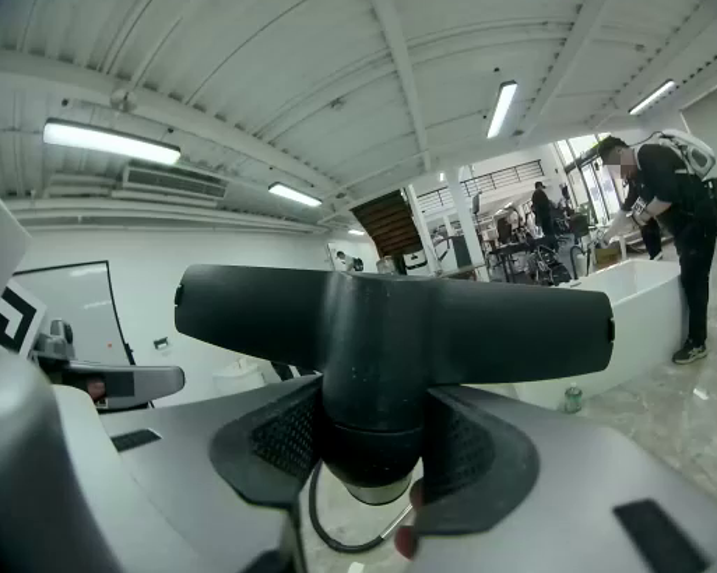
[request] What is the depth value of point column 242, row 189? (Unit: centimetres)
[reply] About 276.8 cm.
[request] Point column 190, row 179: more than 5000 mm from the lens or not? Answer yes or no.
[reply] No.
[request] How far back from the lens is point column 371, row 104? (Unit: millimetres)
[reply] About 1854 mm.
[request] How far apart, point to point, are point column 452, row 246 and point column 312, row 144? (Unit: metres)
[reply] About 3.221 m.
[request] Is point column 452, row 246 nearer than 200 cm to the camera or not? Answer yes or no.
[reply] No.
